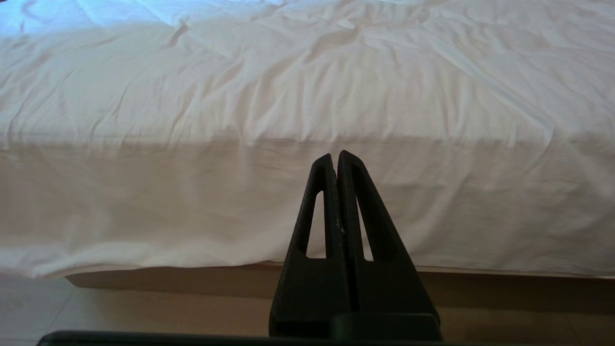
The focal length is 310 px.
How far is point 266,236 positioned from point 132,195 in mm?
191

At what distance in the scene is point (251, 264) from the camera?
464 millimetres

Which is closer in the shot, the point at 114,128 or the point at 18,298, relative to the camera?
the point at 114,128

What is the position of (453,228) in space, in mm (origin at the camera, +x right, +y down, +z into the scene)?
(194, 68, 413)

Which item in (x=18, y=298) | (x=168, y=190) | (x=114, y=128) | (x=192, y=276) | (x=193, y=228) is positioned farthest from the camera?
(x=18, y=298)

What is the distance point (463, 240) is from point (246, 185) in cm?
30.5

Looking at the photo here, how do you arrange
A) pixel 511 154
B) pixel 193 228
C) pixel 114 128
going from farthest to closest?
pixel 193 228 > pixel 114 128 > pixel 511 154

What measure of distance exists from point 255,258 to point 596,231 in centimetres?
44.9

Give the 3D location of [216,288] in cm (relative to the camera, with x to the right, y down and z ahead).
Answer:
(-22.1, 26.7, 74.8)

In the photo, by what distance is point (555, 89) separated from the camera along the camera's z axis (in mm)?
362

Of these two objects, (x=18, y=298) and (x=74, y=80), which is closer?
(x=74, y=80)

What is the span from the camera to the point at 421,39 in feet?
1.533

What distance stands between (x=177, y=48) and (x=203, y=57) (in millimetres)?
65

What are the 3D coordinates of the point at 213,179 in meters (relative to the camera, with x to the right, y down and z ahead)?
(-0.119, 0.002, 0.393)

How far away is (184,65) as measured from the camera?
0.426m

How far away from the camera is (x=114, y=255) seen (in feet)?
1.632

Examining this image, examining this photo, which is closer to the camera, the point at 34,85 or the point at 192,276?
the point at 34,85

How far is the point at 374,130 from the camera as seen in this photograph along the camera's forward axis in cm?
35.4

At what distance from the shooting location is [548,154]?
34.1 cm

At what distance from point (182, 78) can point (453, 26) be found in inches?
17.14

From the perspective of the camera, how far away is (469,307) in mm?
752

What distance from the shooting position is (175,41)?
49.4cm

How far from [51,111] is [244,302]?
0.570 meters
